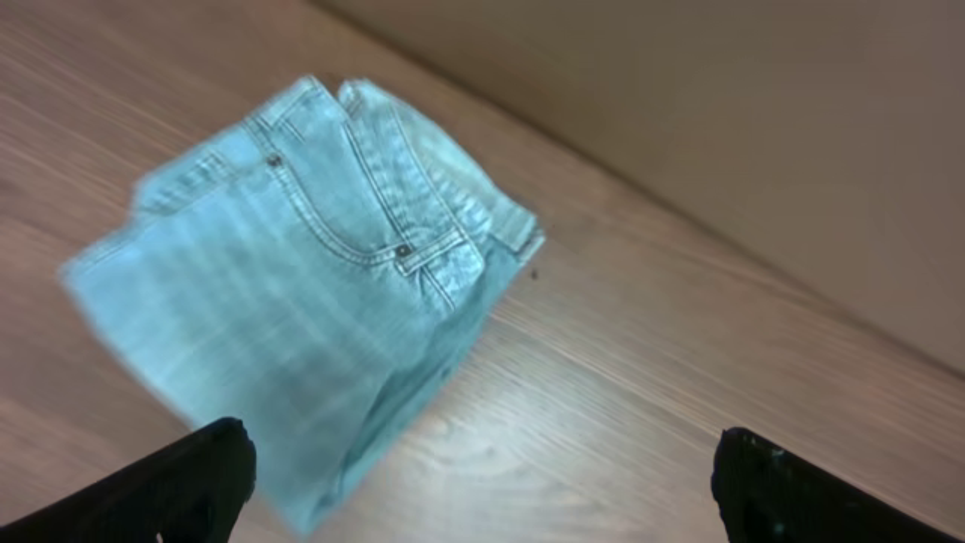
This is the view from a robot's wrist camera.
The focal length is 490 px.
To center the gripper on the denim, go left or right?
Answer: left
The denim — how far ahead of the fingertips along the approach axis? Measure in cm. Number only.
Answer: 21.7
